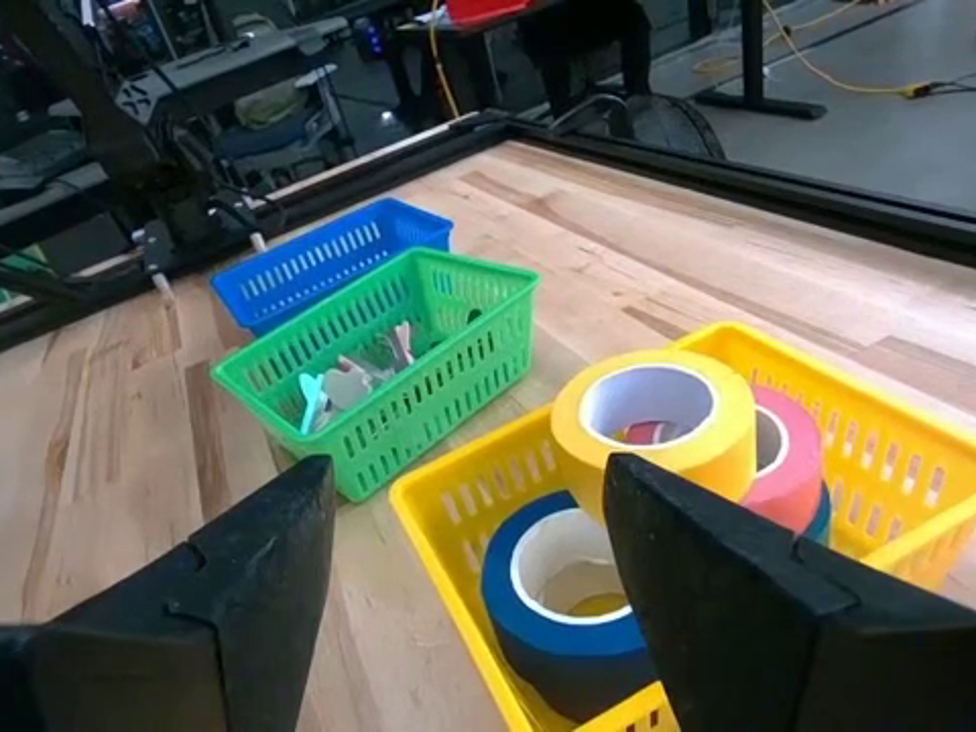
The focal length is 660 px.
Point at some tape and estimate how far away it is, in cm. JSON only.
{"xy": [574, 651], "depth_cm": 17.2}
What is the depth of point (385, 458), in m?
0.305
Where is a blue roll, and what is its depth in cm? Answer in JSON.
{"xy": [822, 509], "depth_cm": 20.8}
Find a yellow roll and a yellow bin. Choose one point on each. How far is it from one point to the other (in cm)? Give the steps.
Yellow roll: at (674, 387), depth ≈ 21.8 cm
Yellow bin: at (918, 476), depth ≈ 19.9 cm
Gap across the image ≈ 7.3 cm
Depth gap = 21.8 - 19.9 = 1.9 cm
Total distance = √(gap across the image² + depth gap²) = √(7.3² + 1.9²) = 7.5 cm
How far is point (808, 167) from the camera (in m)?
2.407
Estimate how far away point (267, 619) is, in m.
0.073
